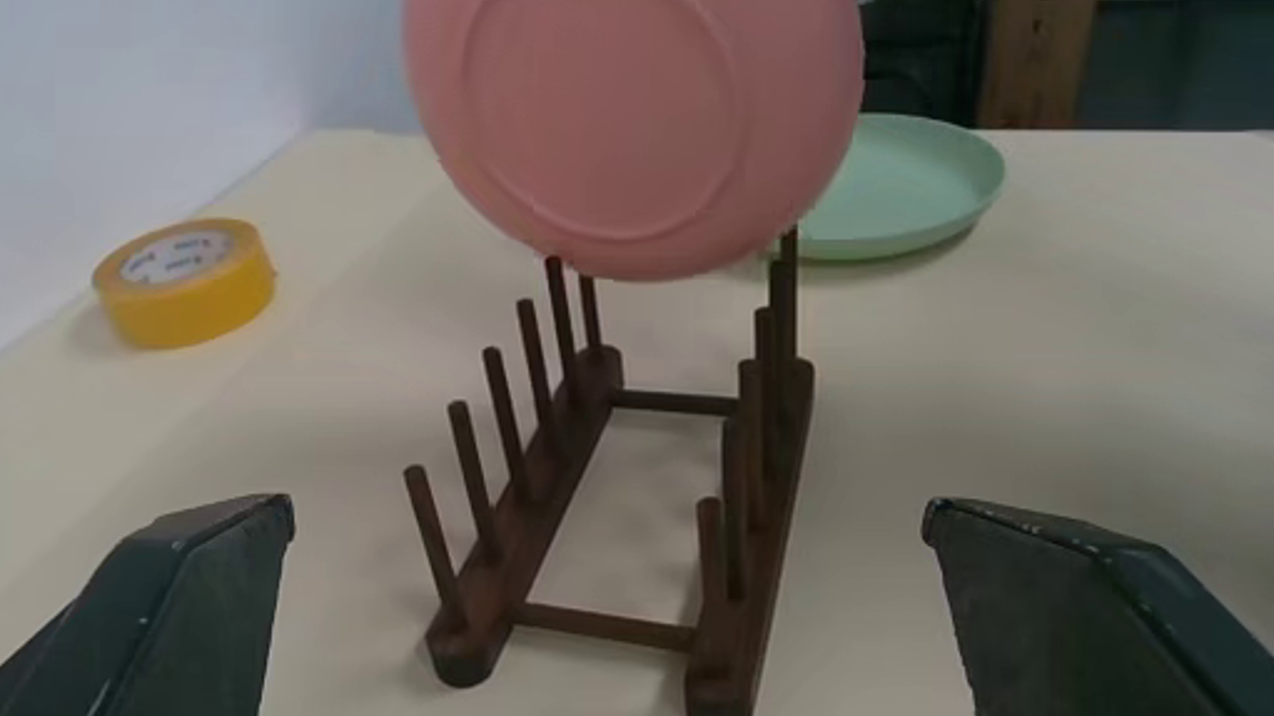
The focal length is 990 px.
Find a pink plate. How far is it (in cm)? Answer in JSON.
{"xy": [637, 88], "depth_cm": 33.6}
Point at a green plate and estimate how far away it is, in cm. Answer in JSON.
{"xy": [918, 178], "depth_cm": 60.7}
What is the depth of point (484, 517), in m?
0.355
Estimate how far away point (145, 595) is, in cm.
7.2
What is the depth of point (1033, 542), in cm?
8.5
